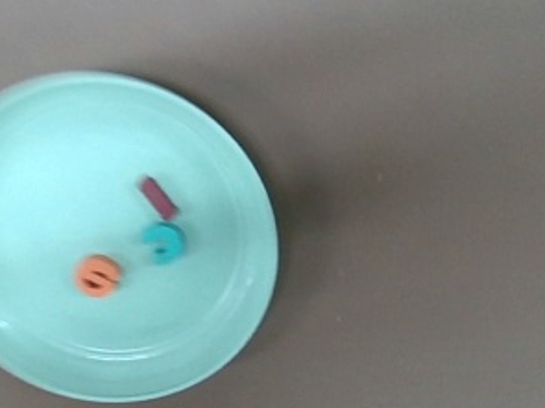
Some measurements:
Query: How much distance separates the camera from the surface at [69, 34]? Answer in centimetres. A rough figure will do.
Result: ~37 centimetres
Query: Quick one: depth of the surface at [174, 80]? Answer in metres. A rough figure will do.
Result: ~0.38 metres
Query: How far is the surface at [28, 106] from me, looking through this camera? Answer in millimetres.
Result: ~366 millimetres
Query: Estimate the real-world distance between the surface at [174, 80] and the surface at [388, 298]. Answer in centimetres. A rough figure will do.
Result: ~18 centimetres
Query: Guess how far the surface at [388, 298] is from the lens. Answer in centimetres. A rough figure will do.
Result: ~43 centimetres
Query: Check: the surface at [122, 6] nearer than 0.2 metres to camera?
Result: no
